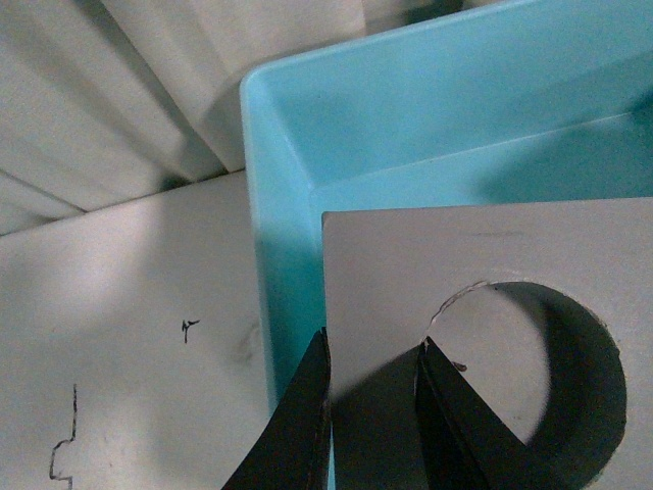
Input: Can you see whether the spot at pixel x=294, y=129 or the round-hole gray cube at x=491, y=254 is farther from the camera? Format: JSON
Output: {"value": "spot at pixel x=294, y=129"}
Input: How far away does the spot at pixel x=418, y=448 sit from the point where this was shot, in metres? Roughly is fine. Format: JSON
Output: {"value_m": 0.09}
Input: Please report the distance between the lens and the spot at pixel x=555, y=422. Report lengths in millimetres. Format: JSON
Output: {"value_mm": 102}
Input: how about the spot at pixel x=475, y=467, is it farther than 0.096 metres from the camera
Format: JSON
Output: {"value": false}
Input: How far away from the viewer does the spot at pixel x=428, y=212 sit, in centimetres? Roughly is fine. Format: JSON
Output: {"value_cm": 9}
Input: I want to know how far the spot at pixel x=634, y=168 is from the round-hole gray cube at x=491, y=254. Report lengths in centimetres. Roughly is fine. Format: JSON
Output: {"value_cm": 23}
